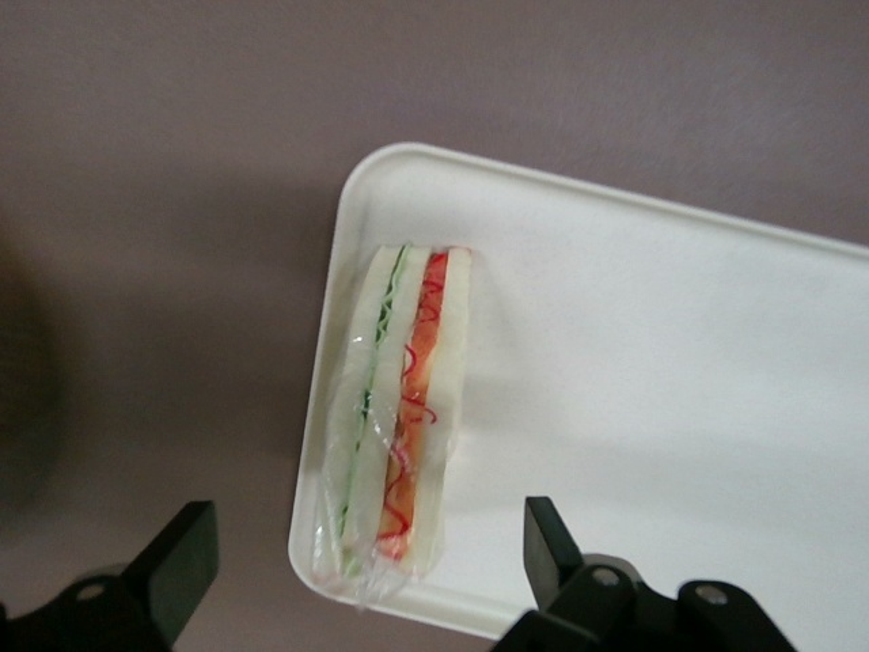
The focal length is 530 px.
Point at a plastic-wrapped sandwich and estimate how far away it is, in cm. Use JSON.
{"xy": [391, 420], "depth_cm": 21.3}
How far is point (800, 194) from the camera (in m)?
0.238
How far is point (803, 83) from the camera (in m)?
0.225
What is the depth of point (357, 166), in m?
0.253
